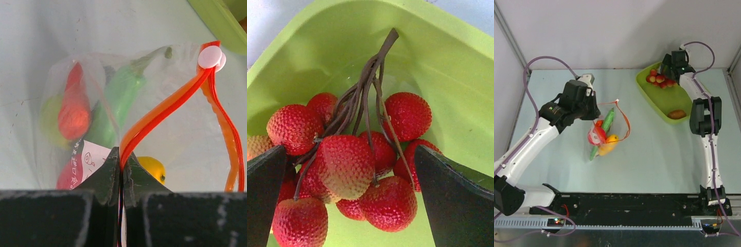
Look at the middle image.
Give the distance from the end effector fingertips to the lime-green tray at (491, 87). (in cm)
about 9.2 centimeters
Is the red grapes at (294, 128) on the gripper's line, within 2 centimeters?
nope
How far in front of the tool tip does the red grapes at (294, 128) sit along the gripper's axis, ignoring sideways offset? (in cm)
about 1.0 centimeters
